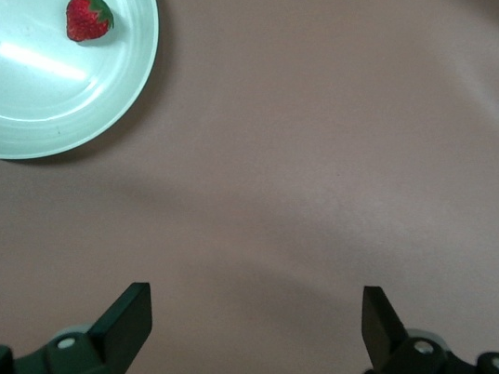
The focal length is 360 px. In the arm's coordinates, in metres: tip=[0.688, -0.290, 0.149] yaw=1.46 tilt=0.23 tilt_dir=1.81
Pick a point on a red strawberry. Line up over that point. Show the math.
Red strawberry: pixel (89, 19)
Where the gripper would land: (231, 240)
Gap right in the picture: about -0.102 m
Gap up in the picture: about 0.176 m
Picture right, in the arm's axes = (cos(yaw), sin(yaw)) = (cos(1.46), sin(1.46)) = (0.111, 0.994)
Picture up, in the arm's axes = (-sin(yaw), cos(yaw)) = (-0.994, 0.111)
Move = gap right * picture right + gap up * picture up = -0.102 * (0.111, 0.994) + 0.176 * (-0.994, 0.111) = (-0.186, -0.082) m
Target = tip + move = (0.688, -0.290) + (-0.186, -0.082) = (0.502, -0.372) m
Length of the move = sqrt((-0.186)^2 + (-0.082)^2) = 0.203 m
Lined up before moving (within 0.02 m)? 0.203 >= 0.02, so no
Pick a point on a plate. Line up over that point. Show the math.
Plate: pixel (52, 90)
Where the gripper would land: (231, 240)
Gap right in the picture: about -0.135 m
Gap up in the picture: about 0.126 m
Picture right, in the arm's axes = (cos(yaw), sin(yaw)) = (cos(1.46), sin(1.46)) = (0.111, 0.994)
Picture up, in the arm's axes = (-sin(yaw), cos(yaw)) = (-0.994, 0.111)
Move = gap right * picture right + gap up * picture up = -0.135 * (0.111, 0.994) + 0.126 * (-0.994, 0.111) = (-0.140, -0.120) m
Target = tip + move = (0.688, -0.290) + (-0.140, -0.120) = (0.548, -0.410) m
Length of the move = sqrt((-0.140)^2 + (-0.120)^2) = 0.184 m
Lined up before moving (within 0.02 m)? 0.184 >= 0.02, so no
